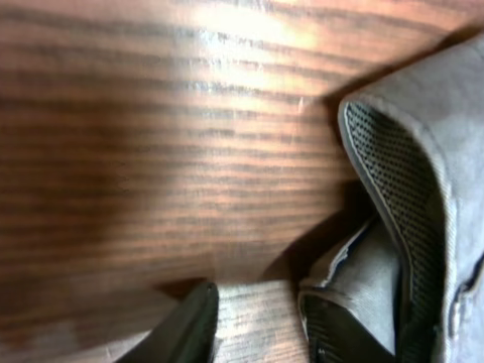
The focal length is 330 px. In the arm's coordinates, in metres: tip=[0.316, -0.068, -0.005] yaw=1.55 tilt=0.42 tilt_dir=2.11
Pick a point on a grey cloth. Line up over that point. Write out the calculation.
Grey cloth: pixel (463, 130)
Spot straight below the gripper: (253, 287)
Gap right in the image ≈ 0.065 m
Gap up in the image ≈ 0.047 m
Image right, in the arm's axes = (cos(yaw), sin(yaw)) = (cos(1.55), sin(1.55)) = (0.021, 1.000)
Image up, in the arm's axes = (-sin(yaw), cos(yaw)) = (-1.000, 0.021)
Move = gap right · image right + gap up · image up = 0.065 · (0.021, 1.000) + 0.047 · (-1.000, 0.021) = (-0.046, 0.066) m
Target = tip + move = (0.316, -0.068) + (-0.046, 0.066) = (0.270, -0.002) m
Distance to move = √((-0.046)² + 0.066²) = 0.080 m
Already lined up (within 0.02 m)? 0.080 ≥ 0.02, so no
